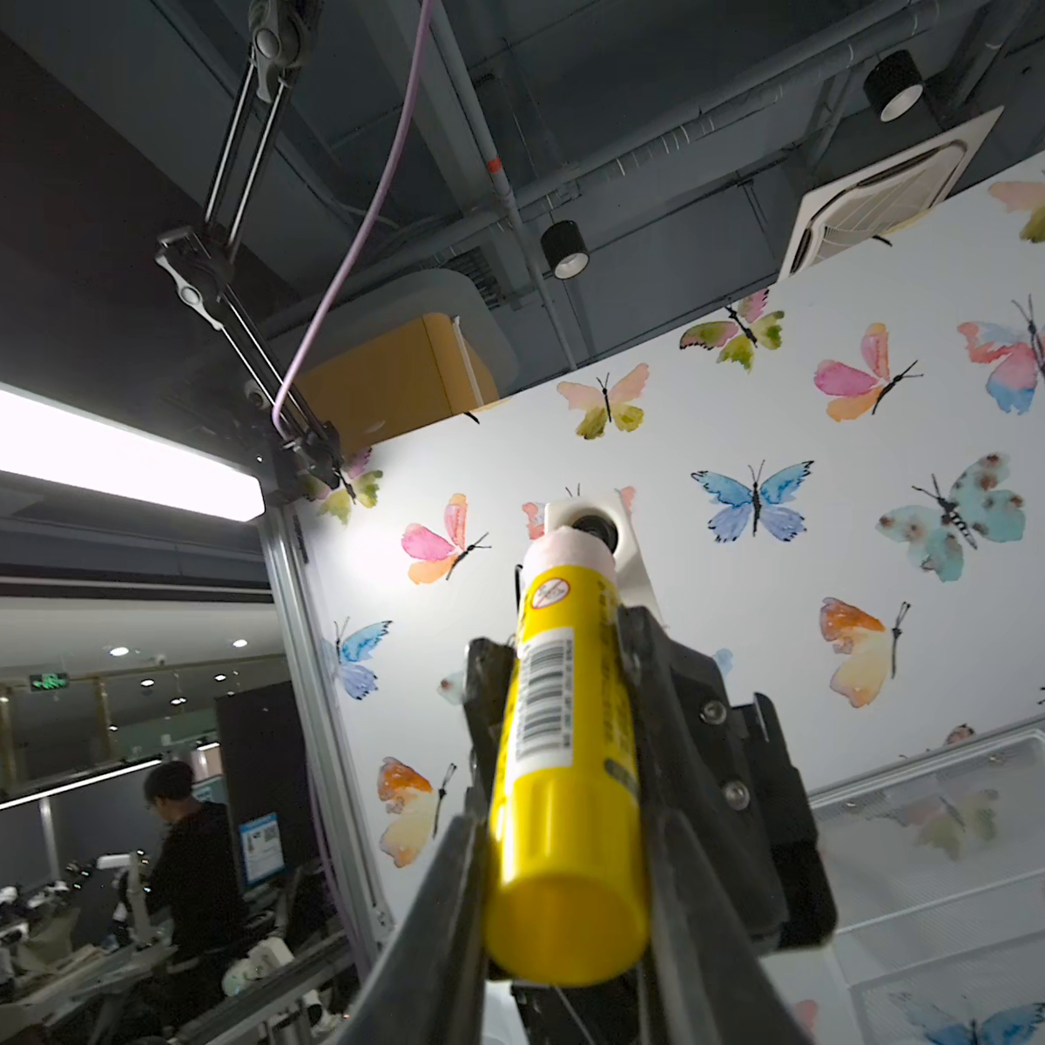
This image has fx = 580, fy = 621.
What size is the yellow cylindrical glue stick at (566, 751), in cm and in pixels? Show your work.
True span ≈ 9.0 cm
Edges: (566, 529), (566, 986)
Span in pixels = 986 - 529 = 457 px
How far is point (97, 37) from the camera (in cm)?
151.1
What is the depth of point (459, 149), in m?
1.97
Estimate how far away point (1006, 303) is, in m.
0.66
